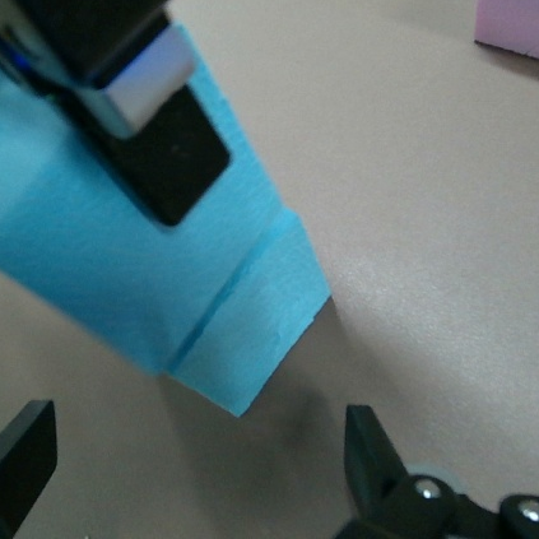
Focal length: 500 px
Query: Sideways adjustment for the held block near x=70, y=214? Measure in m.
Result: 0.024 left
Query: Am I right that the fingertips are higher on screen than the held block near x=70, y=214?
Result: no
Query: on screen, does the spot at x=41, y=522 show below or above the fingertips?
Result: below
